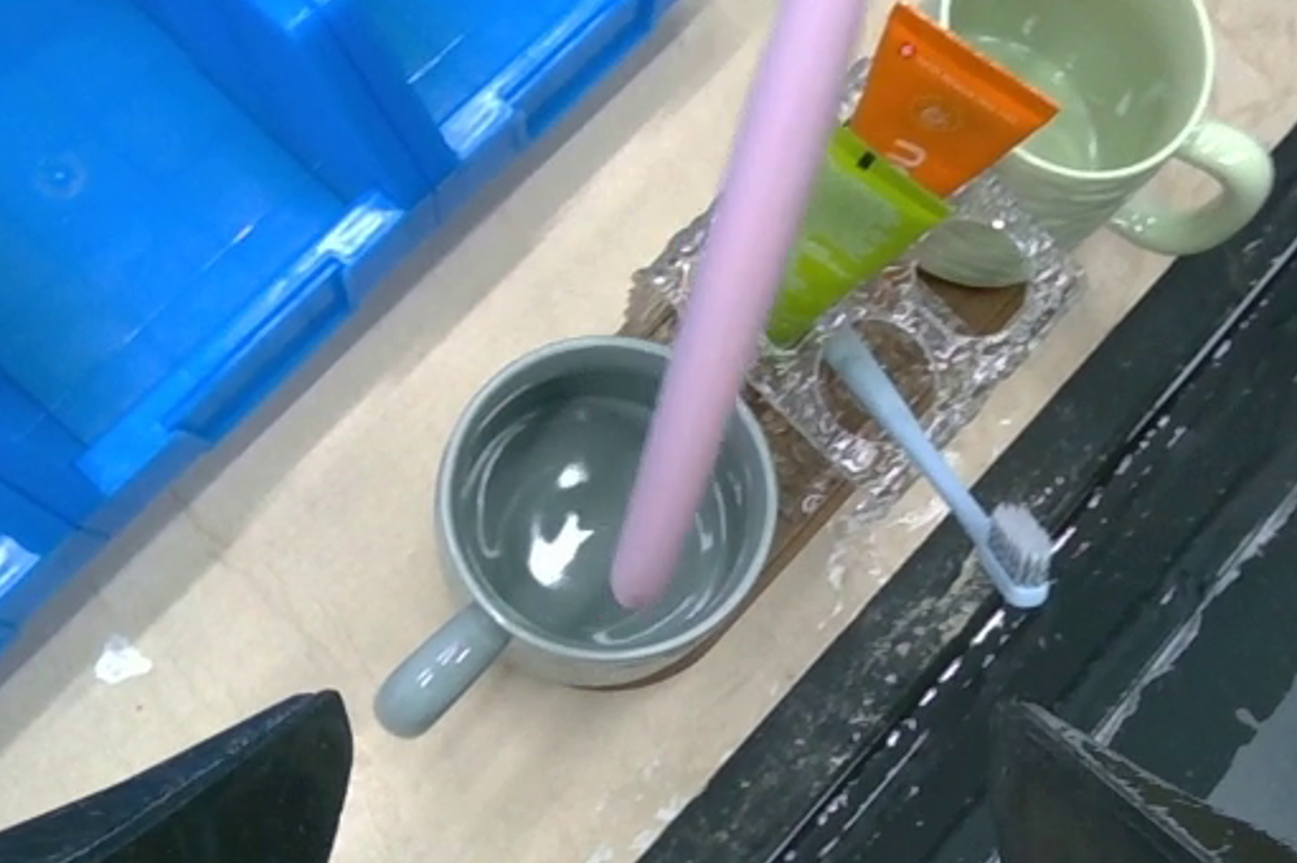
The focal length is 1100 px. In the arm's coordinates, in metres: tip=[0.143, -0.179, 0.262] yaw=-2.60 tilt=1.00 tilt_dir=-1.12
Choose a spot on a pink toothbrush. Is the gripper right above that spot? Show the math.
Pink toothbrush: pixel (790, 112)
Spot straight below the gripper: (594, 711)
Offset right in the image: about 0.007 m
Offset up in the image: about 0.061 m
Image right, in the arm's axes = (cos(yaw), sin(yaw)) = (cos(-2.60), sin(-2.60)) = (-0.857, -0.516)
Image up, in the arm's axes = (-sin(yaw), cos(yaw)) = (0.516, -0.857)
Move = offset right * image right + offset up * image up = 0.007 * (-0.857, -0.516) + 0.061 * (0.516, -0.857) = (0.025, -0.056) m
Goal = tip + move = (0.143, -0.179) + (0.025, -0.056) = (0.168, -0.235) m
Length of the move = sqrt(0.025^2 + (-0.056)^2) = 0.061 m
Lined up (within 0.02 m)? 0.061 >= 0.02, so no
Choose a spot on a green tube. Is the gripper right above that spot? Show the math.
Green tube: pixel (874, 209)
Spot straight below the gripper: (594, 711)
Offset right in the image: about 0.057 m
Offset up in the image: about 0.118 m
Image right, in the arm's axes = (cos(yaw), sin(yaw)) = (cos(-2.60), sin(-2.60)) = (-0.857, -0.516)
Image up, in the arm's axes = (-sin(yaw), cos(yaw)) = (0.516, -0.857)
Move = offset right * image right + offset up * image up = 0.057 * (-0.857, -0.516) + 0.118 * (0.516, -0.857) = (0.012, -0.131) m
Goal = tip + move = (0.143, -0.179) + (0.012, -0.131) = (0.155, -0.310) m
Length of the move = sqrt(0.012^2 + (-0.131)^2) = 0.132 m
Lined up (within 0.02 m)? 0.132 >= 0.02, so no
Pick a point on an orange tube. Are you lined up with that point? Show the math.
Orange tube: pixel (948, 112)
Spot straight below the gripper: (594, 711)
Offset right in the image: about 0.078 m
Offset up in the image: about 0.148 m
Image right, in the arm's axes = (cos(yaw), sin(yaw)) = (cos(-2.60), sin(-2.60)) = (-0.857, -0.516)
Image up, in the arm's axes = (-sin(yaw), cos(yaw)) = (0.516, -0.857)
Move = offset right * image right + offset up * image up = 0.078 * (-0.857, -0.516) + 0.148 * (0.516, -0.857) = (0.010, -0.167) m
Goal = tip + move = (0.143, -0.179) + (0.010, -0.167) = (0.153, -0.346) m
Length of the move = sqrt(0.010^2 + (-0.167)^2) = 0.167 m
Lined up (within 0.02 m)? 0.167 >= 0.02, so no
